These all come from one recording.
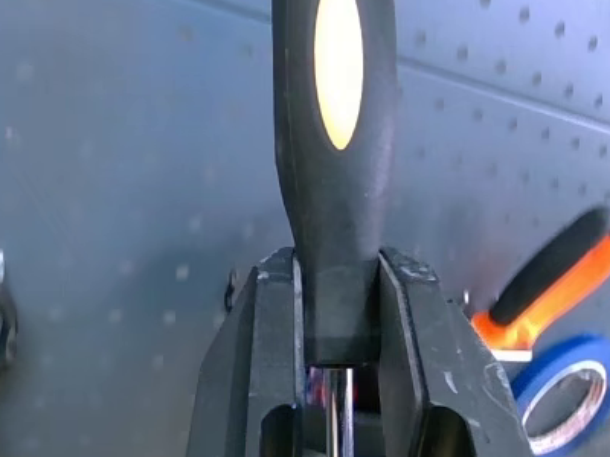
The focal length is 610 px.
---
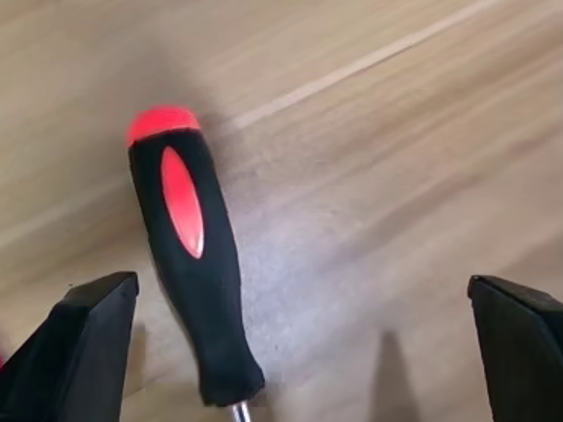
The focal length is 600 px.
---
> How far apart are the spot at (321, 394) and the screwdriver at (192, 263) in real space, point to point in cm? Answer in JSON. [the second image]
{"result_cm": 5.4}
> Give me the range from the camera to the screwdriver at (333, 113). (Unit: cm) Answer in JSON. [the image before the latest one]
{"result_cm": 11.6}
